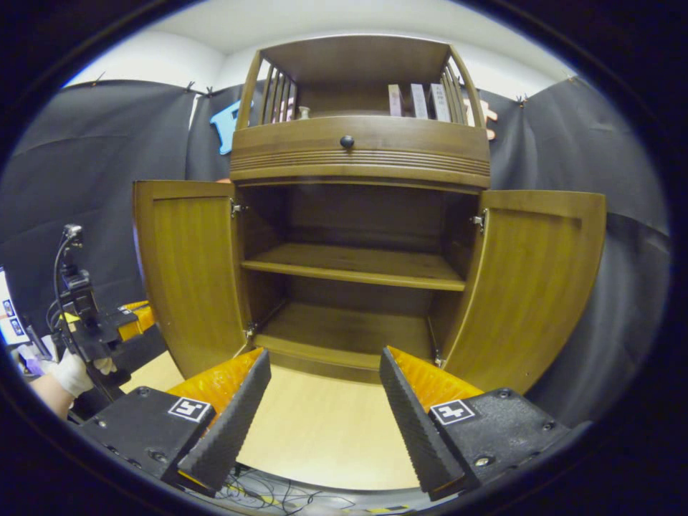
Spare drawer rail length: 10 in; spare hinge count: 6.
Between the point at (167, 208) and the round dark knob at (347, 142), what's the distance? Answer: ~14.3 in
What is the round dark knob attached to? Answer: the front of the cabinet's drawer
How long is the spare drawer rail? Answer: The spare drawer rail is 10 in long.
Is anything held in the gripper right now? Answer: no, the jaws are open and empty
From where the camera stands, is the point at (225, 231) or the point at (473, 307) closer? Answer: Going with the point at (473, 307).
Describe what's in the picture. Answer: A fisheye view of a brown wooden cabinet with both doors open and empty shelves inside, with black and orange gripper jaws in front and a gloved hand near another device at the left.
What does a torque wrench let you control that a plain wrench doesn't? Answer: how tightly a fastener is turned
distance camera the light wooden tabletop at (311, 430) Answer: Looks like 15.7 in.
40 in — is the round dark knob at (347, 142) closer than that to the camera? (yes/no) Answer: yes
